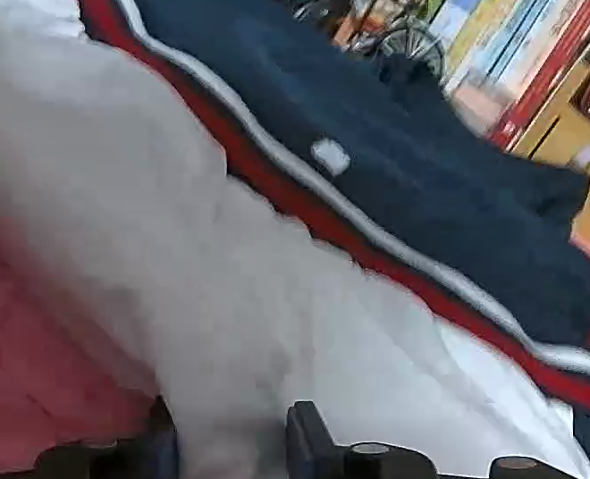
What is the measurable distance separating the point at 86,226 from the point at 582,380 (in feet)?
0.660

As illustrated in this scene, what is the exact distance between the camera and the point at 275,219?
23.4 centimetres

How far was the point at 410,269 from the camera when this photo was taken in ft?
0.847

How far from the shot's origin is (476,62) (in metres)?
0.574

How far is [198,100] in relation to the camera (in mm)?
273

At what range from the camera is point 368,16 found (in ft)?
1.959

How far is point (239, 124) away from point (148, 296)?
0.466ft

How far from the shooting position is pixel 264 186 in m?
0.251

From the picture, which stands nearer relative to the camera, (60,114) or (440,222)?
(60,114)

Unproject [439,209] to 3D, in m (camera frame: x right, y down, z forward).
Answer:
(0.071, -0.015, 0.329)

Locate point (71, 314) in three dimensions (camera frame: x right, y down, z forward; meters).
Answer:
(-0.058, 0.019, 0.168)

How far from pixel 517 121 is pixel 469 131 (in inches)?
2.23

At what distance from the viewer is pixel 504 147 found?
54.2 centimetres

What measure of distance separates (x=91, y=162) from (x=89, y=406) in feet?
0.231

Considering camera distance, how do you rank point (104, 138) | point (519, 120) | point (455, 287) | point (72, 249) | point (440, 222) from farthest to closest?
point (519, 120)
point (440, 222)
point (455, 287)
point (104, 138)
point (72, 249)

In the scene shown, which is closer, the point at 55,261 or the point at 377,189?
the point at 55,261

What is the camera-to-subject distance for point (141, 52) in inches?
11.24

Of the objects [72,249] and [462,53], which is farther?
[462,53]

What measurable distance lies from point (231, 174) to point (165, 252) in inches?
3.46

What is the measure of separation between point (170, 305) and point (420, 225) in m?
0.172

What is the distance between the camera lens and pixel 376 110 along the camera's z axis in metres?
0.423

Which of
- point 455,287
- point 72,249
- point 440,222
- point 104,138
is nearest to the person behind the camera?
point 72,249

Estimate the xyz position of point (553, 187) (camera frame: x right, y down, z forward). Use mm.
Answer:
(180, -37, 445)
